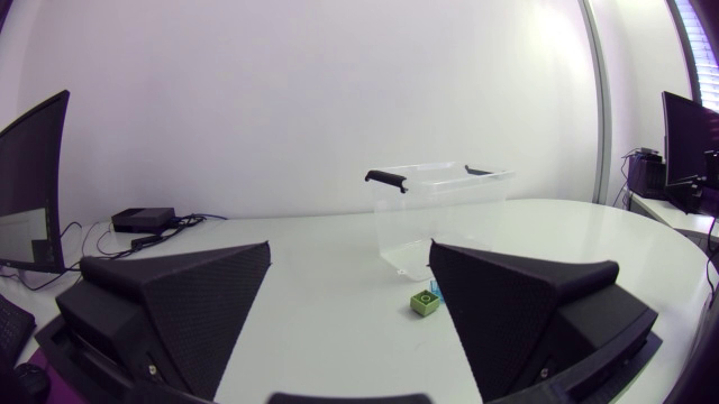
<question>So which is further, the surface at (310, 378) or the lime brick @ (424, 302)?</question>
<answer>The lime brick @ (424, 302)</answer>
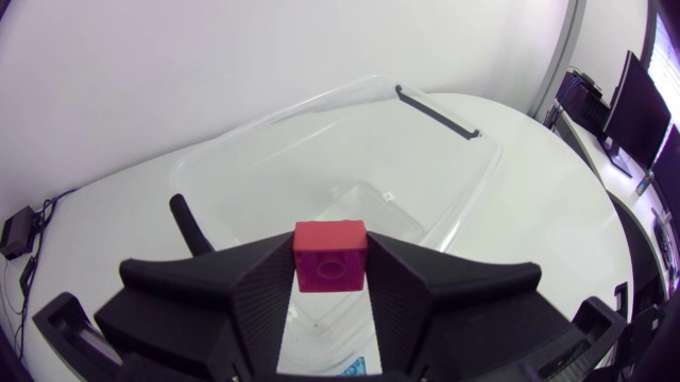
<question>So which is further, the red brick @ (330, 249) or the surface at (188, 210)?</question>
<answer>The surface at (188, 210)</answer>
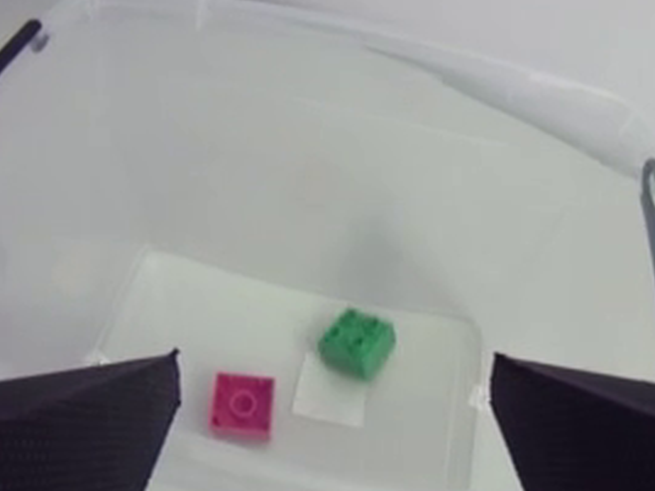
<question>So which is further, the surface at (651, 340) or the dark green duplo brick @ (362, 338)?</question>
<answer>The dark green duplo brick @ (362, 338)</answer>
